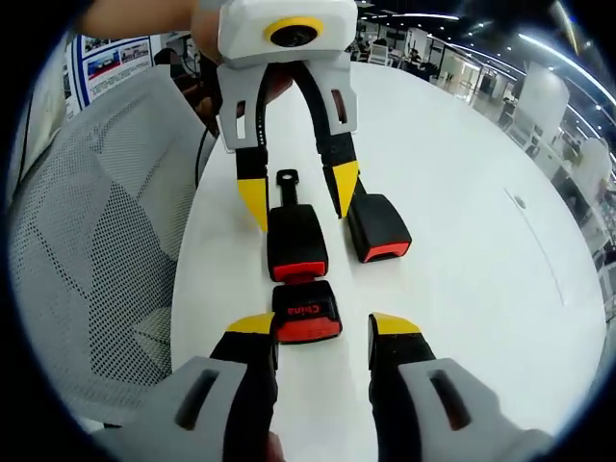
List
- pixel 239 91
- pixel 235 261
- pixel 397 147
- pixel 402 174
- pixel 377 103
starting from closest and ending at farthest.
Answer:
pixel 239 91
pixel 235 261
pixel 402 174
pixel 397 147
pixel 377 103

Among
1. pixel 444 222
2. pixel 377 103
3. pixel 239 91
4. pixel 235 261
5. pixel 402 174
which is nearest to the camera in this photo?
pixel 239 91

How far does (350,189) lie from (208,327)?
0.172 metres

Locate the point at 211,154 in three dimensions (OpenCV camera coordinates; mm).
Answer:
(-179, -135, 310)

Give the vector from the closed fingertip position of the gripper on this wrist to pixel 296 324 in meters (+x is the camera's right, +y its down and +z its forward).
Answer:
(-0.015, 0.003, 0.006)

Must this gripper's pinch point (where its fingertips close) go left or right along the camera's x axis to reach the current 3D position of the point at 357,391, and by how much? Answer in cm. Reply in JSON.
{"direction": "right", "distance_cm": 3.1}

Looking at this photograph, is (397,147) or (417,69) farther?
(417,69)

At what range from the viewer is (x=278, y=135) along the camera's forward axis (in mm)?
350

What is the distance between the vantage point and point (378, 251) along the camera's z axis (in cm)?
17.7

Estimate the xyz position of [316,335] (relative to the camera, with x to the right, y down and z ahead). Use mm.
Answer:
(2, 74, 132)

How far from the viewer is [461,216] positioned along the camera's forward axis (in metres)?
0.250

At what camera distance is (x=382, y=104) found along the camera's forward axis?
0.481 metres

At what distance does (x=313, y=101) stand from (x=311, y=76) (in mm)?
21

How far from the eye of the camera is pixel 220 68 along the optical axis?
93 millimetres

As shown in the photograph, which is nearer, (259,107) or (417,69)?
(259,107)

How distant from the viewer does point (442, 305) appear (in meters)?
0.169

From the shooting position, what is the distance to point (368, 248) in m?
0.173

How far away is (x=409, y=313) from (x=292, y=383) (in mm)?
121

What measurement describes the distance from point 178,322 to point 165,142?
0.243 m

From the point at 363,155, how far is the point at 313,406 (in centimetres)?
34.1

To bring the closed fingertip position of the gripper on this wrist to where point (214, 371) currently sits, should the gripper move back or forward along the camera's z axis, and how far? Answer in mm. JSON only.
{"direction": "back", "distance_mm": 71}

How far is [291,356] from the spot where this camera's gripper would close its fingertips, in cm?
4.7

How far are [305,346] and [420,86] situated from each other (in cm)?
119.5

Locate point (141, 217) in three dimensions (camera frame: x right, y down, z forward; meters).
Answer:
(-0.200, -0.016, 0.175)

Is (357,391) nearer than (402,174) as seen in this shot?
Yes

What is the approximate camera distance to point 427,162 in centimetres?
32.6

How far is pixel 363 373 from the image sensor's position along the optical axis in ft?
0.436
